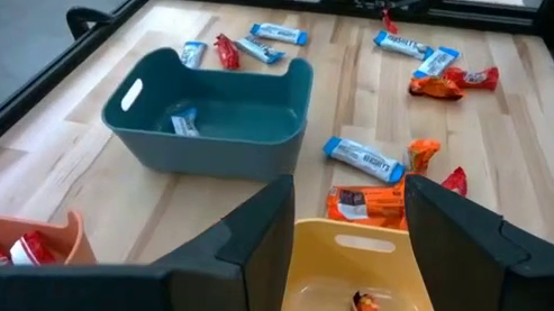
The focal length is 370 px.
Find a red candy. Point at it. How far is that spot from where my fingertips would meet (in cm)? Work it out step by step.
Where the fingertips would meet: pixel (351, 189), depth ~ 11.0 cm
Red candy: pixel (483, 79), depth ~ 51.3 cm
Forward = object depth - fingertip depth = 51.3 - 11.0 = 40.3 cm
Right of the fingertips ~ 22.4 cm
Down from the fingertips ~ -8.5 cm
Total distance = sqrt(forward**2 + right**2 + down**2) = sqrt(40.3**2 + 22.4**2 + (-8.5)**2) = 46.9 cm
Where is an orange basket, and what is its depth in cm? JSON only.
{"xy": [3, 229], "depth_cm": 30.7}
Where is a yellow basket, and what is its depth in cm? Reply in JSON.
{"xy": [353, 257], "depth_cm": 29.7}
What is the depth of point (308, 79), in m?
0.411
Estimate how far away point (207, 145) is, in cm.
34.3
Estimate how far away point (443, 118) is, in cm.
47.7
